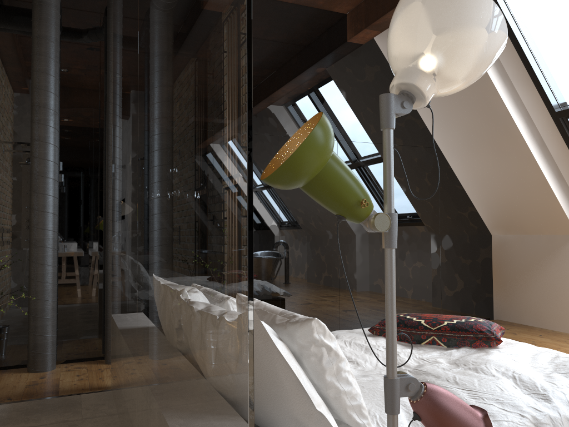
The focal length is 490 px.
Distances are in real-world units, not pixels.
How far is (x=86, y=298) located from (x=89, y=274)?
0.19 m

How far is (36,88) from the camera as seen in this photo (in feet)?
12.5

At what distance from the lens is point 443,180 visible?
5.67 meters

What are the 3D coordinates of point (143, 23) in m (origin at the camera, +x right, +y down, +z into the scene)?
(-0.57, -0.76, 1.97)

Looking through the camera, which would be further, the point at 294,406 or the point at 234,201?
the point at 294,406

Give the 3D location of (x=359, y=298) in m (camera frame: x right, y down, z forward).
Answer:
(0.79, 0.89, 5.16)

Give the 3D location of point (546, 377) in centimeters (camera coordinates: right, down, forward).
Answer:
(118, 74, 221)

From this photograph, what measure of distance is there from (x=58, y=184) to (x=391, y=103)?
3501mm

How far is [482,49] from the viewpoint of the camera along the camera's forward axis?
40.6 inches

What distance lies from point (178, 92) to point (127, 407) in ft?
5.59

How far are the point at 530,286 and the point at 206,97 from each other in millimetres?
5353

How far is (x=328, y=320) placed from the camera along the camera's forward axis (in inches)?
197

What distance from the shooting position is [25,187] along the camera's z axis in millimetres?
3964

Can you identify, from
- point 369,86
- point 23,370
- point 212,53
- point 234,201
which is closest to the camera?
point 234,201

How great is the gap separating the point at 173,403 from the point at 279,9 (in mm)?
4416

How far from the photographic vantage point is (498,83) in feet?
15.0

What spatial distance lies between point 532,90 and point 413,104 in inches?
161

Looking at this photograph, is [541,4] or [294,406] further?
[541,4]

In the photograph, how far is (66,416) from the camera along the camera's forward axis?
2821mm

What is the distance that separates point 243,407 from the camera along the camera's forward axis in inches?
31.3

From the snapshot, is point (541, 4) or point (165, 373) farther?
point (541, 4)

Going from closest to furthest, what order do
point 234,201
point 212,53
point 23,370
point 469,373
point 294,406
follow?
point 234,201 → point 212,53 → point 294,406 → point 469,373 → point 23,370

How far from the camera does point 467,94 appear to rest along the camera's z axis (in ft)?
16.0
